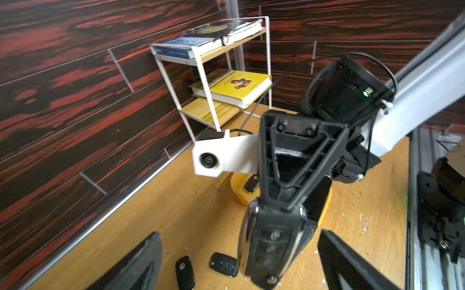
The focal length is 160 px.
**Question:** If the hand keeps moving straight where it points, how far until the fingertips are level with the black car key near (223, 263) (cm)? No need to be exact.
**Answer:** around 15 centimeters

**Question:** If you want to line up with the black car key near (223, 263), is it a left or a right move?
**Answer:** left

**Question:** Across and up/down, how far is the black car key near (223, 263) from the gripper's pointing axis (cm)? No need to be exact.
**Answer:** left by 3 centimeters, down by 29 centimeters

